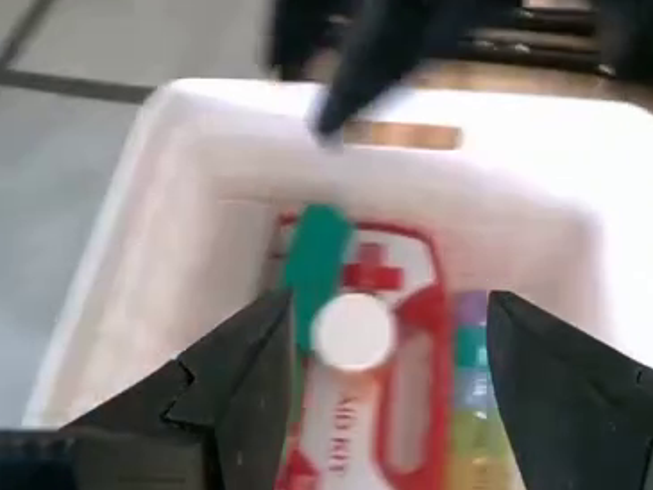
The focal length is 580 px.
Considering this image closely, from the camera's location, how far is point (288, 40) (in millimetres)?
239

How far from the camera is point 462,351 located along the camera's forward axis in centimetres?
45.7

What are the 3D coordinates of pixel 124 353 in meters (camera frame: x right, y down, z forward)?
(-0.115, 0.061, 0.337)

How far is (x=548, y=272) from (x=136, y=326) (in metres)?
0.285

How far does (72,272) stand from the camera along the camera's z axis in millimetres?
1535

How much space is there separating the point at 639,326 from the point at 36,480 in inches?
13.28

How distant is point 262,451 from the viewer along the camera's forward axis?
0.082 m

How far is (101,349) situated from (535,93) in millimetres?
489

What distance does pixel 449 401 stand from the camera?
1.328 feet

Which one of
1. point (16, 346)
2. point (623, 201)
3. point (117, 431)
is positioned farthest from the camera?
point (16, 346)

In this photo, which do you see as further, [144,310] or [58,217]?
[58,217]

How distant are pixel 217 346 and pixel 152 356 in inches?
11.93

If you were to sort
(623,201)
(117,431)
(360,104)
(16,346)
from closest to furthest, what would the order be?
1. (117,431)
2. (360,104)
3. (623,201)
4. (16,346)

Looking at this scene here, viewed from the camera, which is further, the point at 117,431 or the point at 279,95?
the point at 279,95

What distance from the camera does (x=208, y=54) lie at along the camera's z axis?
185.5 cm

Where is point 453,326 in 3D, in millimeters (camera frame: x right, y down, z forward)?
(102, 65, 465)

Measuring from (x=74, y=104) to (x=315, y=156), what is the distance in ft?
5.515

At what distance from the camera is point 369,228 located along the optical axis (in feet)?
1.385

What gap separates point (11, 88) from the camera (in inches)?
73.48

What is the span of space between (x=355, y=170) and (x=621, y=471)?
1.036 feet

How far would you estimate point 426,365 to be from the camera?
1.349 feet

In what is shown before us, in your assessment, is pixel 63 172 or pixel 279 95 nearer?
pixel 279 95

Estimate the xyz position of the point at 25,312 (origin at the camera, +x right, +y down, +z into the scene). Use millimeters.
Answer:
(-760, 168, 1495)
